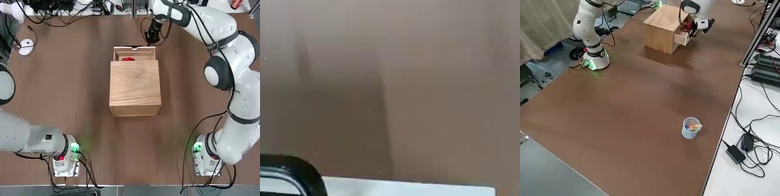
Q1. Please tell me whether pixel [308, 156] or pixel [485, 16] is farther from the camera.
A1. pixel [308, 156]

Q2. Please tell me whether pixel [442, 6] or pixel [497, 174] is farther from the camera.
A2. pixel [497, 174]

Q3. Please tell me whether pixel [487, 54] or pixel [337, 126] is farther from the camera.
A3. pixel [337, 126]

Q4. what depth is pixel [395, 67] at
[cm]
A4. about 30.5 cm

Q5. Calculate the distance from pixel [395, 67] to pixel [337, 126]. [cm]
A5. about 8.5 cm

